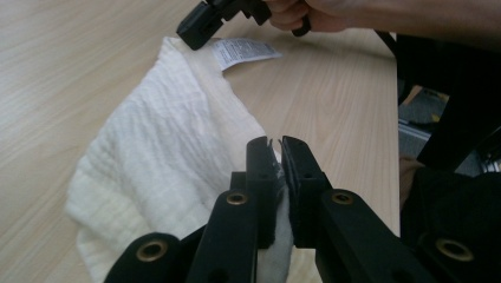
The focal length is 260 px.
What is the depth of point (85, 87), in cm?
22.0
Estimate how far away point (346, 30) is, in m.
0.382
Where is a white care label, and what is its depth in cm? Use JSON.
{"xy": [235, 50], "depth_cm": 28.0}
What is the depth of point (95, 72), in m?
0.234
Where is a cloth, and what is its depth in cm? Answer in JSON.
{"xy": [161, 159], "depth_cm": 15.8}
